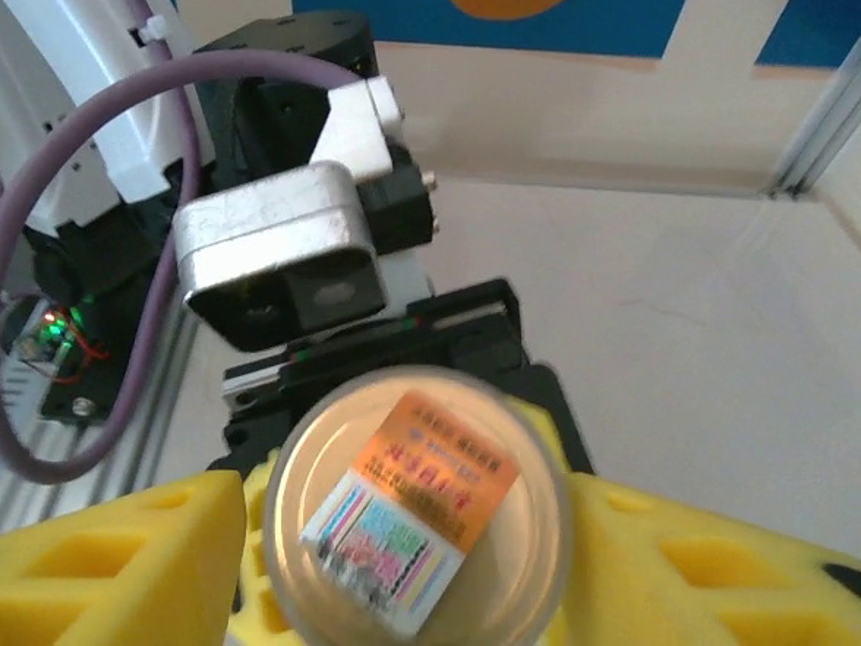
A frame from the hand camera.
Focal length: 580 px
Question: I need to center on the lid. Shift left or right?
Answer: Right.

